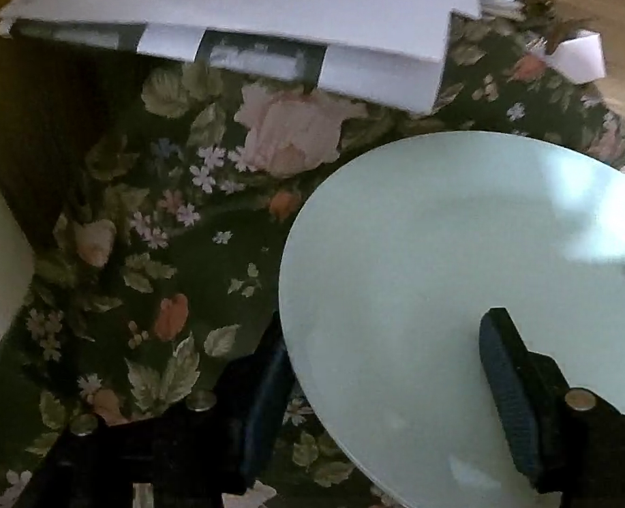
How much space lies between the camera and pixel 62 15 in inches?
5.12

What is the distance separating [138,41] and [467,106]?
0.159m

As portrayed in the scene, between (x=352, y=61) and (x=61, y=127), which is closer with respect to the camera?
(x=352, y=61)

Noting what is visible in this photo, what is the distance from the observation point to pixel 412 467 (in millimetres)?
89

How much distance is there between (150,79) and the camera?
0.174 meters

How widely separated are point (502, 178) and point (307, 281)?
0.109 m

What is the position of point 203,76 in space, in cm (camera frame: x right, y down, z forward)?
(-5.2, -7.7, 17.2)

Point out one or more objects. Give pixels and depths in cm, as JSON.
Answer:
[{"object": "pale green plate", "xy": [461, 292], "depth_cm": 14.2}]

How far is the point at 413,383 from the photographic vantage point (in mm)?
115

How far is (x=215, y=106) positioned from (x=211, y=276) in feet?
0.270

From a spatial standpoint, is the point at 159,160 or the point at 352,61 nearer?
the point at 352,61

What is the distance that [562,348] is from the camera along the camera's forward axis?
12.3cm

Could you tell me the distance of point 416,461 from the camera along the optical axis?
0.091 meters

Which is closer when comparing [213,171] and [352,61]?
[352,61]

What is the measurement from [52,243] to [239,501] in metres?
0.130

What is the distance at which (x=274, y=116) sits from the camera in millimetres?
188

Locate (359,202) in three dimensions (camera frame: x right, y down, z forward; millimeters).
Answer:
(17, -19, 151)

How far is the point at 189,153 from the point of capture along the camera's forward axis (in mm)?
206
